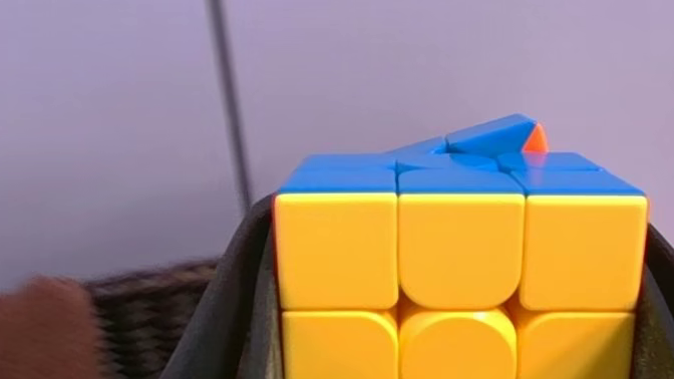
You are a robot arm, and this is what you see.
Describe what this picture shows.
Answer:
A close-up of a puzzle cube with a yellow front and a blue top, held between dark gripper fingers against a pale, plain background with a blurry dark woven-looking item at the lower left.
What's the spatial distance between point x=607, y=137 and the puzzle cube located at x=459, y=352, in cm?
Answer:
Between point x=607, y=137 and the puzzle cube located at x=459, y=352, the distance is 25.7 centimetres.
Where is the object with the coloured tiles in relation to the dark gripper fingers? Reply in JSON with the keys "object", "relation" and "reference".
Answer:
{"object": "puzzle cube", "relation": "between", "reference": "dark gripper fingers"}
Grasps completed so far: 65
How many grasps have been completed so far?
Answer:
So far, 65 grasps have been completed.
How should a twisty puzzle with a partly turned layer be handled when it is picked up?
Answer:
Grip it firmly but gently on opposite sides so the layers don't twist any further.
Depth-wise, which is further back, point x=625, y=345 or point x=243, y=113?
Answer:
For point x=625, y=345 versus point x=243, y=113, the deeper object is point x=243, y=113.
depth from camera for the puzzle cube located at x=459, y=352
Give it in cm.
Answer:
The distance between the camera and the puzzle cube located at x=459, y=352 comes out to 11.0 centimetres.
